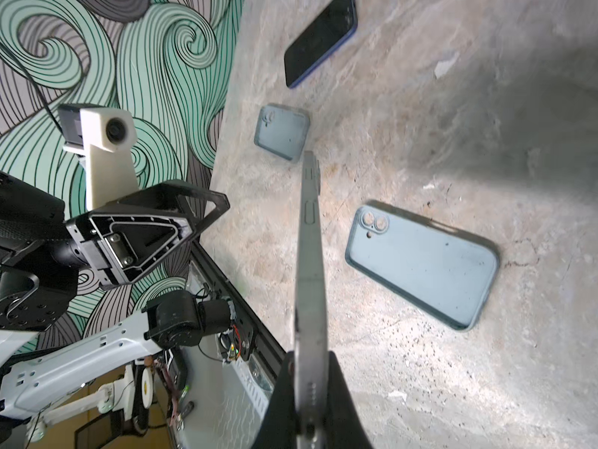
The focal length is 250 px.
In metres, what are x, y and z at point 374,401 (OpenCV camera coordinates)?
(0.085, 0.186, 0.282)

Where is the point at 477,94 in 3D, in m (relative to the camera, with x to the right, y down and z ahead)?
(0.163, -0.111, 0.222)

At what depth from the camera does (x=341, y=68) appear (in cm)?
35.4

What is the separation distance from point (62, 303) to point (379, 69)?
0.446 metres

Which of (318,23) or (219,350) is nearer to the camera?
(318,23)

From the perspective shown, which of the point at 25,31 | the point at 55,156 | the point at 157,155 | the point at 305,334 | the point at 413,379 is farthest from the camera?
the point at 157,155

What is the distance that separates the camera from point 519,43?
20.0 cm

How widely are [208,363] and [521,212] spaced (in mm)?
664

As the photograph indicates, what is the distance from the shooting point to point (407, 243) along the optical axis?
263mm

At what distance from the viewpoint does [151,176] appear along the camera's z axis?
0.663 meters

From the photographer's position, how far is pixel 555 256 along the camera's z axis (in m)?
0.177

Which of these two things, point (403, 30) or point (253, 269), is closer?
point (403, 30)

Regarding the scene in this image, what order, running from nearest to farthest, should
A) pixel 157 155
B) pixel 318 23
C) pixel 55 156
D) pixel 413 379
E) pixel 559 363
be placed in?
pixel 559 363, pixel 413 379, pixel 318 23, pixel 55 156, pixel 157 155

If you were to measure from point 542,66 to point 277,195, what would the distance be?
356mm

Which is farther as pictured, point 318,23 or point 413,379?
point 318,23

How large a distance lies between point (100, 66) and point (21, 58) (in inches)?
4.48

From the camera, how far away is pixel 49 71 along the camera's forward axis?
0.506m

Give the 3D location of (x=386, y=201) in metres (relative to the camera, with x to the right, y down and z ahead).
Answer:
(0.101, -0.024, 0.286)

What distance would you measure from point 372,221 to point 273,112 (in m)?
0.299

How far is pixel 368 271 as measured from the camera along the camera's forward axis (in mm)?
296

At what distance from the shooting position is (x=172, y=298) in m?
0.460

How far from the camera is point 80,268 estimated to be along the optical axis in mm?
296

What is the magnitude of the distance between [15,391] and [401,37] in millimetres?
667
